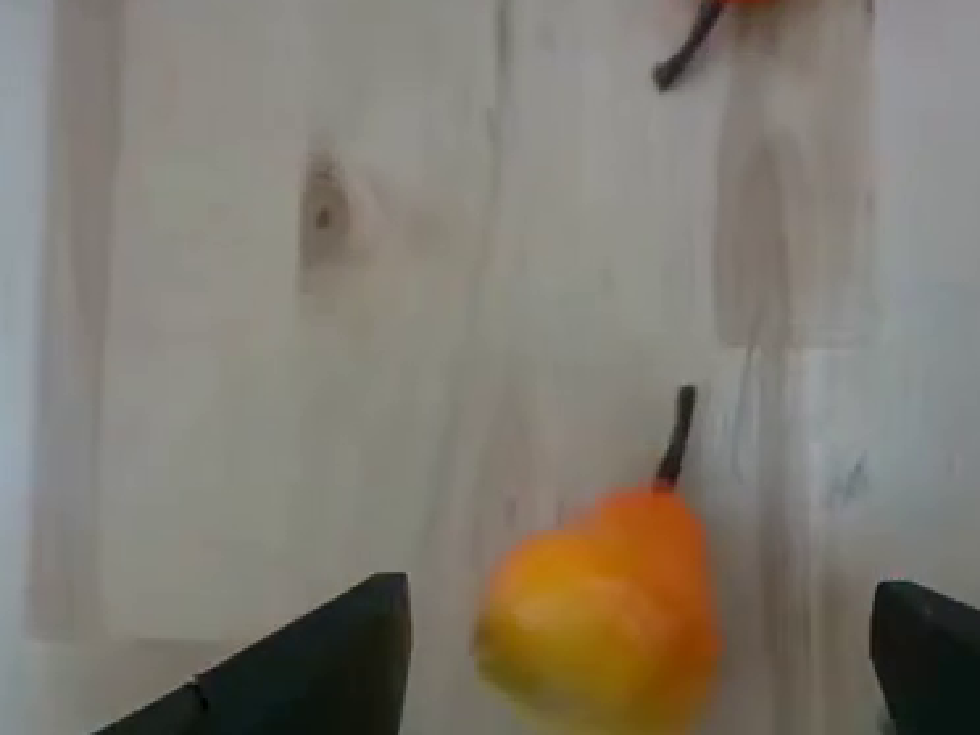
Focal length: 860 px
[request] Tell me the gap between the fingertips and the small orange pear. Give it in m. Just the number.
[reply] 0.012
